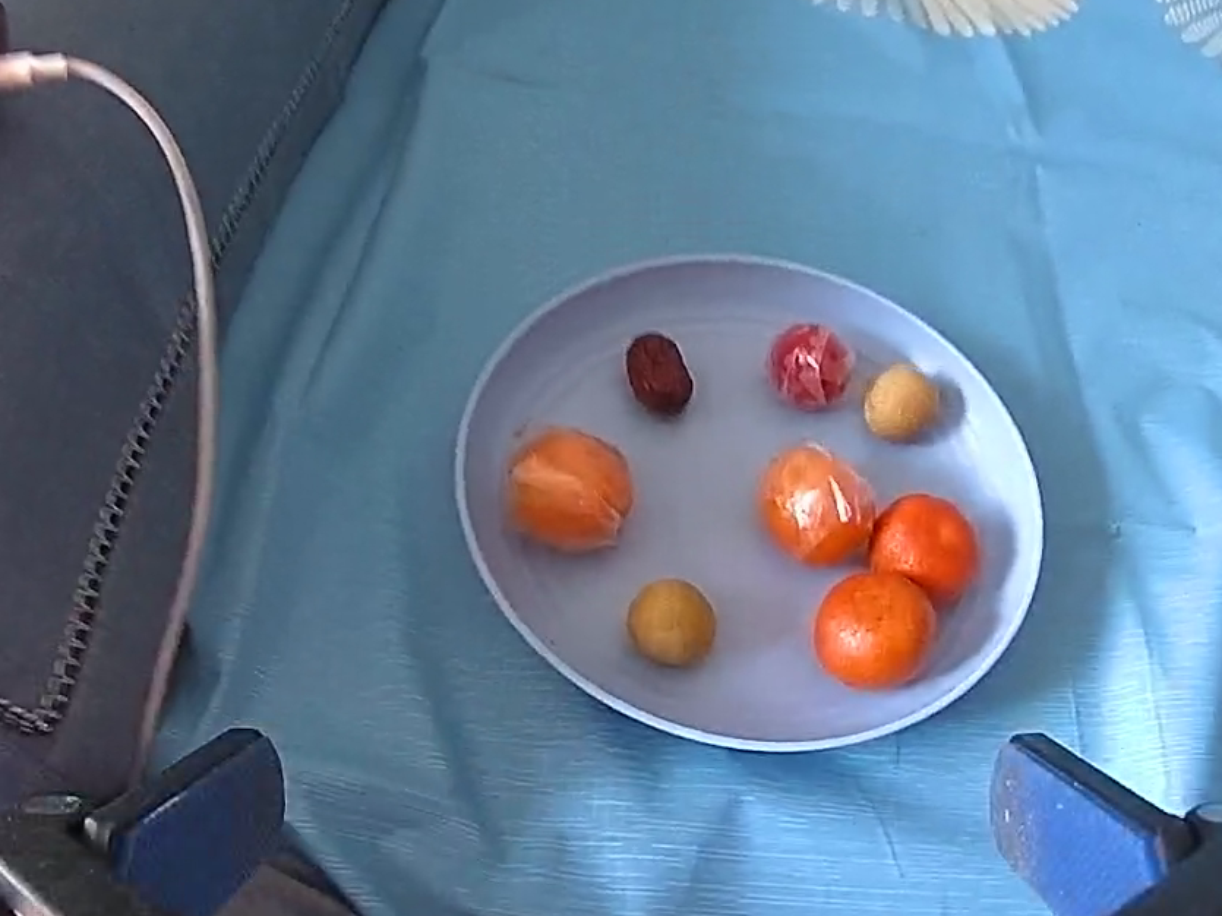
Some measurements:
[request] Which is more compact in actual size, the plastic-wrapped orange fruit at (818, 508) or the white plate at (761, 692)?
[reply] the plastic-wrapped orange fruit
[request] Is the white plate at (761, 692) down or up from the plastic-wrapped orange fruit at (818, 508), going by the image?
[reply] down
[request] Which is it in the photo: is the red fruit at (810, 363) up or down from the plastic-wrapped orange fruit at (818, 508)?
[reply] up
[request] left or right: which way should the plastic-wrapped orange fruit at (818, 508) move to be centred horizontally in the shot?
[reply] left
